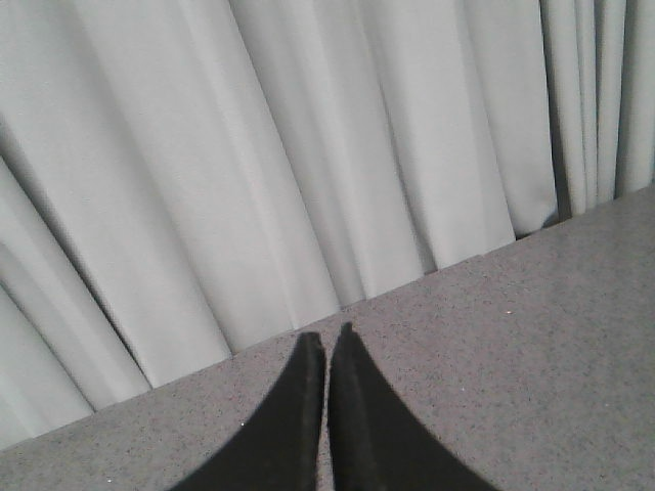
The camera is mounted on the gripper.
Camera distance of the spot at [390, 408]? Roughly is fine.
The camera is 8 cm from the spot at [390, 408].

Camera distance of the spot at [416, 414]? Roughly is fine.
The camera is 53 cm from the spot at [416, 414].

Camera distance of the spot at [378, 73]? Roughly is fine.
The camera is 61 cm from the spot at [378, 73].

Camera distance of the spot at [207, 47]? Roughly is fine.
The camera is 50 cm from the spot at [207, 47].

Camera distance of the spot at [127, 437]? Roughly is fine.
The camera is 59 cm from the spot at [127, 437].

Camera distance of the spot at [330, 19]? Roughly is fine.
The camera is 54 cm from the spot at [330, 19].

